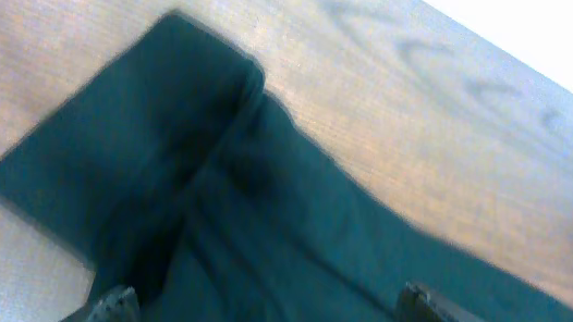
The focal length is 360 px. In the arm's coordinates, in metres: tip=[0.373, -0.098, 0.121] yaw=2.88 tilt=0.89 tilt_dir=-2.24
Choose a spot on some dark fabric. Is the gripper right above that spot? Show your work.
Dark fabric: pixel (169, 172)
Going straight down, the gripper lands at: (168, 299)
Offset right in the picture ≈ -0.006 m
Offset up in the picture ≈ 0.078 m
Picture right, in the arm's axes = (cos(yaw), sin(yaw)) = (cos(2.88), sin(2.88)) = (-0.966, 0.259)
Picture up, in the arm's axes = (-sin(yaw), cos(yaw)) = (-0.259, -0.966)
Move = offset right × picture right + offset up × picture up = -0.006 × (-0.966, 0.259) + 0.078 × (-0.259, -0.966) = (-0.014, -0.077) m
New position = tip + move = (0.373, -0.098) + (-0.014, -0.077) = (0.359, -0.175) m
Length of the move = √((-0.014)² + (-0.077)²) = 0.078 m
Lined up (within 0.02 m)? 0.078 ≥ 0.02, so no
